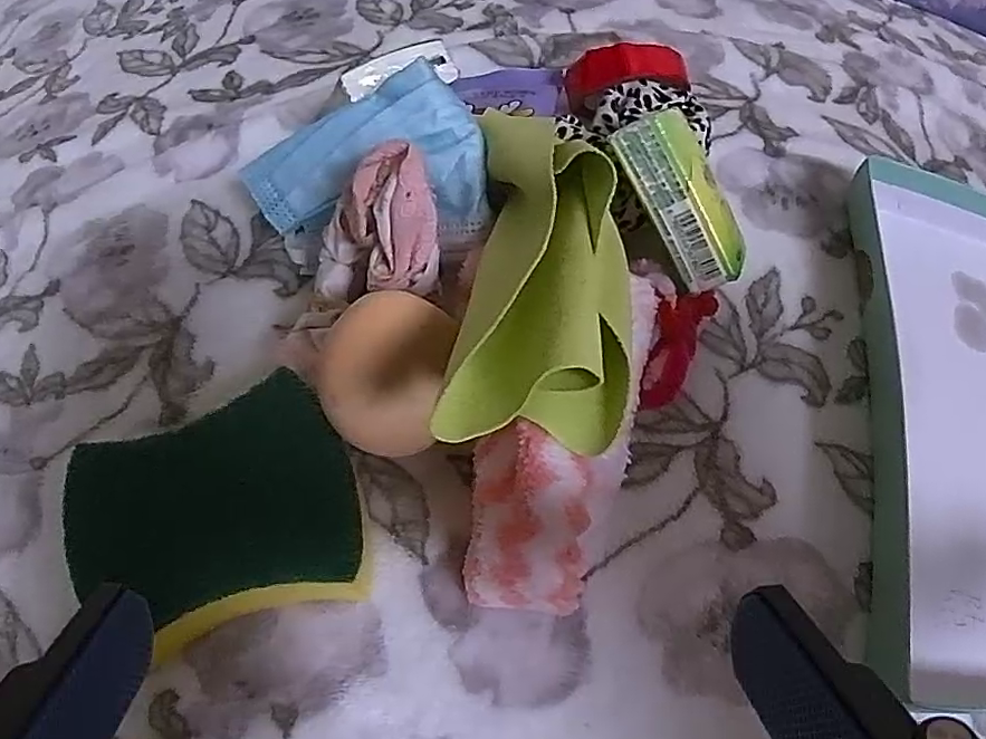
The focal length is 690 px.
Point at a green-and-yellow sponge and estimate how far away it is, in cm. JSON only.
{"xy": [216, 510], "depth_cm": 19.2}
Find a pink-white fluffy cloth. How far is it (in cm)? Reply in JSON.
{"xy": [529, 521], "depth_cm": 17.0}
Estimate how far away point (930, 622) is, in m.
0.19
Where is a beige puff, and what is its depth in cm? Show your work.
Pixel: (383, 371)
Opposite edges: (364, 451), (400, 291)
Apparent size = sqrt((400 - 364)**2 + (451 - 291)**2) = 164 px
Real size ~ 4.9 cm
Depth = focal length * real size / apparent size = 690 * 4.9 / 164 = 20.6 cm
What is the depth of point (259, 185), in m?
0.26
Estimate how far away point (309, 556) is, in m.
0.19
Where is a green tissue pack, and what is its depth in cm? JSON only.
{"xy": [675, 186], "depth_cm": 21.4}
